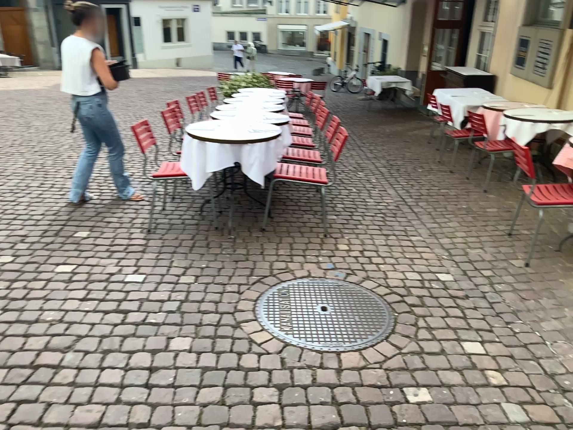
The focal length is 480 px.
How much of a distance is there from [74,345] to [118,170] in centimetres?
221

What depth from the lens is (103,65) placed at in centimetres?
395

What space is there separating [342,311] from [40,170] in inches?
149

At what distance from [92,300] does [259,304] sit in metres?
0.89

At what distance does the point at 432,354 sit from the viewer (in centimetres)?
219

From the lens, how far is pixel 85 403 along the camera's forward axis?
1815mm

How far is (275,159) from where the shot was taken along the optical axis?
3543mm

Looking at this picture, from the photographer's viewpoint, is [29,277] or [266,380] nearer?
[266,380]

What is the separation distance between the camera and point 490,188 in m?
4.93

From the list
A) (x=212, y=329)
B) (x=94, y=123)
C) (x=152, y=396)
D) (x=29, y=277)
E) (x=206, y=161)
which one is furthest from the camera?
(x=94, y=123)

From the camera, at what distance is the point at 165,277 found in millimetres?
2807

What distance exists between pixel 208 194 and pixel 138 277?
1.53m

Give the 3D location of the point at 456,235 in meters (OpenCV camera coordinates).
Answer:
(1.35, 0.15, 3.67)

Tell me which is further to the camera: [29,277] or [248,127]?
[248,127]

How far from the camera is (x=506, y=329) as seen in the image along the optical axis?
2406mm

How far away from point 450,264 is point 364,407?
158 centimetres

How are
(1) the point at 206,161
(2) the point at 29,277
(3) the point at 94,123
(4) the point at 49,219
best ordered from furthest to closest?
(3) the point at 94,123 > (4) the point at 49,219 > (1) the point at 206,161 > (2) the point at 29,277

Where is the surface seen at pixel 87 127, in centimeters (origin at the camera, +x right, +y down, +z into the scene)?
(-163, -73, 400)

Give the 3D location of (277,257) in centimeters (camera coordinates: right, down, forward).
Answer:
(-3, 28, 318)

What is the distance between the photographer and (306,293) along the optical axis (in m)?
2.70

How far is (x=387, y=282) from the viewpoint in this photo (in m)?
2.88

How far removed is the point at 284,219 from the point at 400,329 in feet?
5.67
